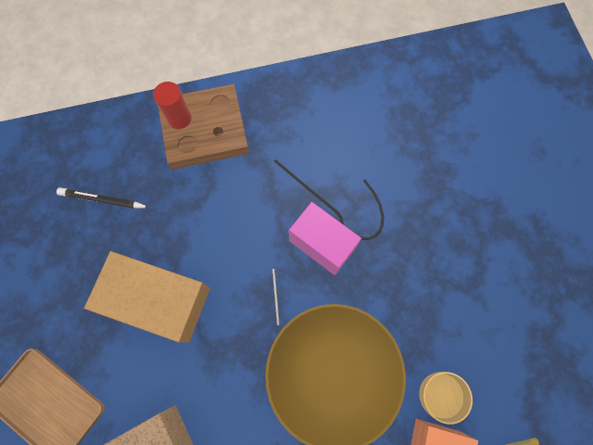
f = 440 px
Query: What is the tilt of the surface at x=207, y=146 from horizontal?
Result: Around 0°.
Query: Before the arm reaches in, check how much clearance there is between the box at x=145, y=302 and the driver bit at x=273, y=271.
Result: Around 8 centimetres.
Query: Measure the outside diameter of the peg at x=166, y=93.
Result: Around 3 centimetres.
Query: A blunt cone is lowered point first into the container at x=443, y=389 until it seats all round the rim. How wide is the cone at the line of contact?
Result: Around 5 centimetres.
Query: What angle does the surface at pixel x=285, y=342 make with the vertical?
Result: Around 31°.
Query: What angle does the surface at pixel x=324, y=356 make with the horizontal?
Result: Around 0°.
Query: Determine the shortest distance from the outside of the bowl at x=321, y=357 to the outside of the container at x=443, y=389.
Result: Around 3 centimetres.
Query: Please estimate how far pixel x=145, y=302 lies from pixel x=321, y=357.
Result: Around 22 centimetres.
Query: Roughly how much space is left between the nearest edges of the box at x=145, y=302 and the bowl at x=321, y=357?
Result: Around 10 centimetres.
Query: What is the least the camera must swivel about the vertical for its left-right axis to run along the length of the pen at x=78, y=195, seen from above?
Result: Around 10°.
